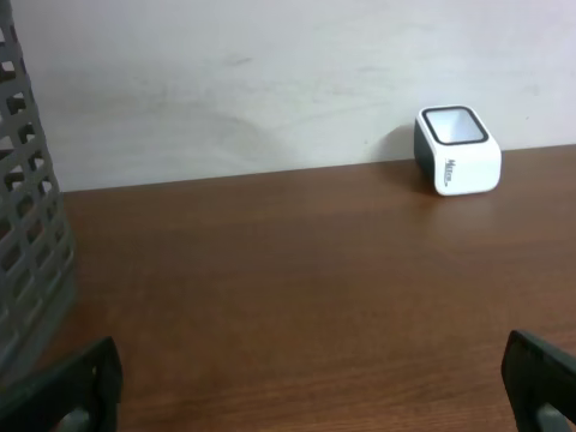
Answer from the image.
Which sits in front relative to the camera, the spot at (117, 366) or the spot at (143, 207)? spot at (117, 366)
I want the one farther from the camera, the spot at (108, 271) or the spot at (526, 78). spot at (526, 78)
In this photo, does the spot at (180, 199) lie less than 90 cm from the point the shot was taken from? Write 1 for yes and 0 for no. 1
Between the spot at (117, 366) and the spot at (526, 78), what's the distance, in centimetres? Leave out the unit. 67.0
